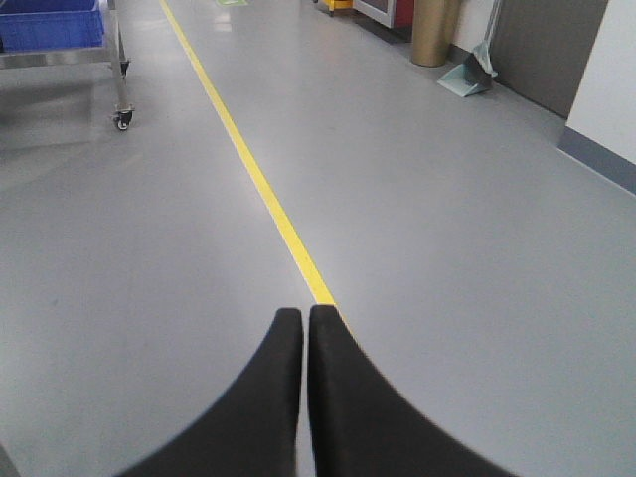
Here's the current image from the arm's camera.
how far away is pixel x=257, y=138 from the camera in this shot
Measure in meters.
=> Looks like 2.324 m.
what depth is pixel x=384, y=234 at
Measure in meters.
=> It's about 1.747 m away.
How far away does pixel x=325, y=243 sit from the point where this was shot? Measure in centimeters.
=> Maybe 169.0 cm.
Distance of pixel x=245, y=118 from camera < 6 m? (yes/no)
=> Yes
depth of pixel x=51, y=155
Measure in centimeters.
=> Looks like 214.3 cm.
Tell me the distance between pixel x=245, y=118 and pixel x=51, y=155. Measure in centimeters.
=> ~90.6 cm
